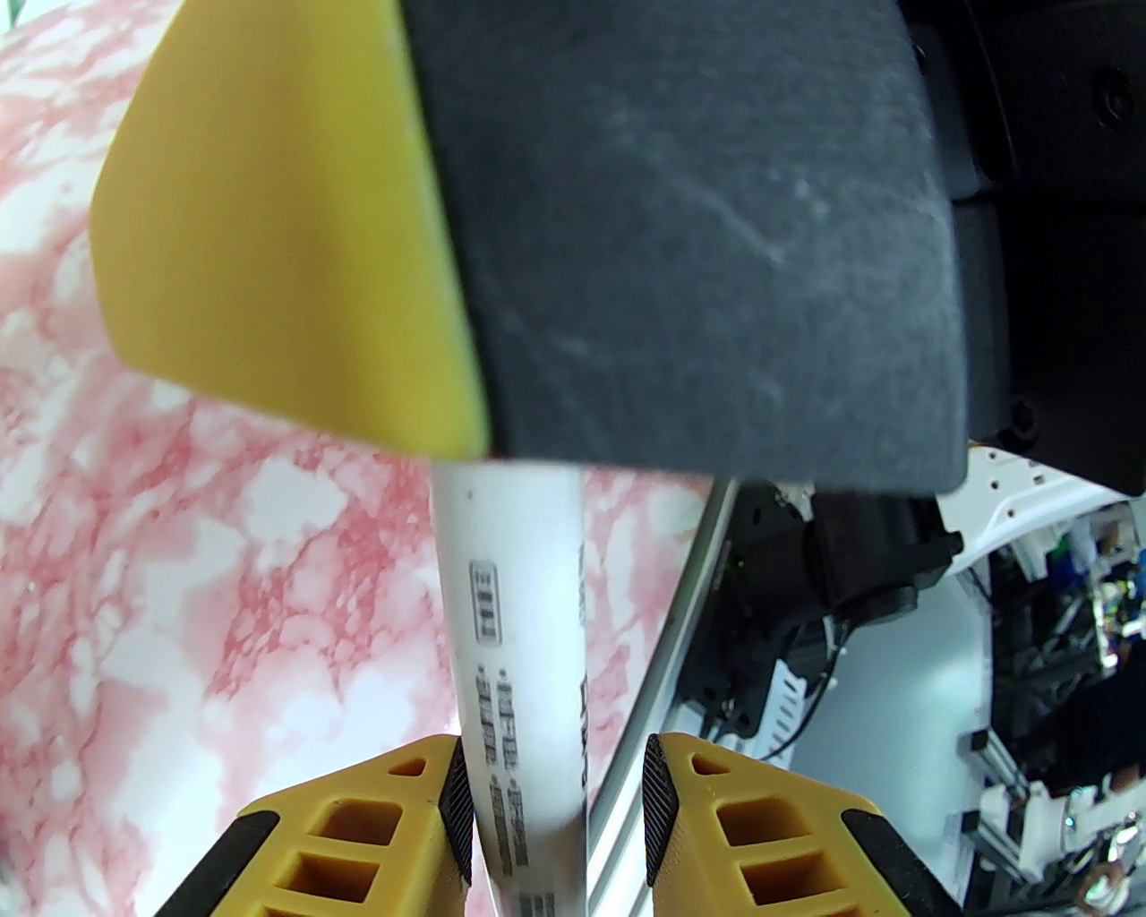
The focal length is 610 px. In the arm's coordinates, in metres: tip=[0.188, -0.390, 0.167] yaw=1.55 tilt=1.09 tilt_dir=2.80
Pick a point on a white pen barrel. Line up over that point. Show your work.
White pen barrel: at (524, 647)
Where the gripper would land: (318, 748)
Error right in the picture ~ -0.020 m (as if seen from straight overhead; perspective puts the point's pixel right of the landing spot)
Error up in the picture ~ 0.007 m
Picture right, in the arm's axes = (cos(yaw), sin(yaw)) = (cos(1.55), sin(1.55)) = (0.021, 1.000)
Picture up, in the arm's axes = (-sin(yaw), cos(yaw)) = (-1.000, 0.021)
Move = error right * picture right + error up * picture up = -0.020 * (0.021, 1.000) + 0.007 * (-1.000, 0.021) = (-0.007, -0.020) m
Target = tip + move = (0.188, -0.390) + (-0.007, -0.020) = (0.181, -0.410) m
Length of the move = sqrt((-0.007)**2 + (-0.020)**2) = 0.021 m
Lined up already (within 0.02 m)? 0.021 >= 0.02, so no
